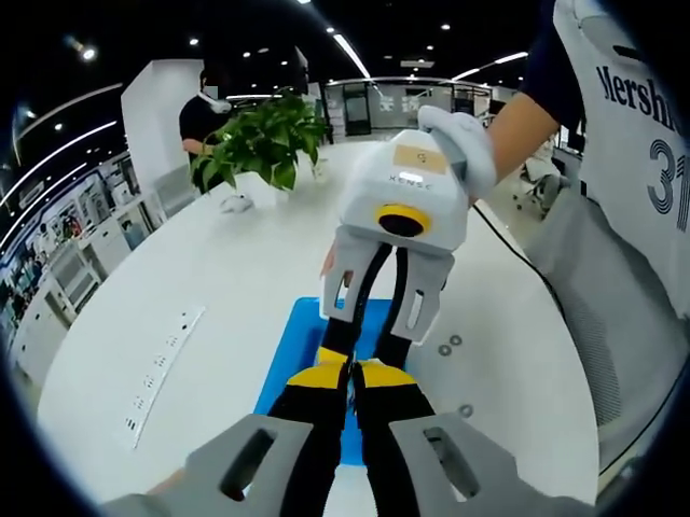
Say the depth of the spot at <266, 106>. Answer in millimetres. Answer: 493
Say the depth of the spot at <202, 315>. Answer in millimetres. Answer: 311
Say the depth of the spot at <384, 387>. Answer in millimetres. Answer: 81
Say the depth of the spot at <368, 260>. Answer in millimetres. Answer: 156
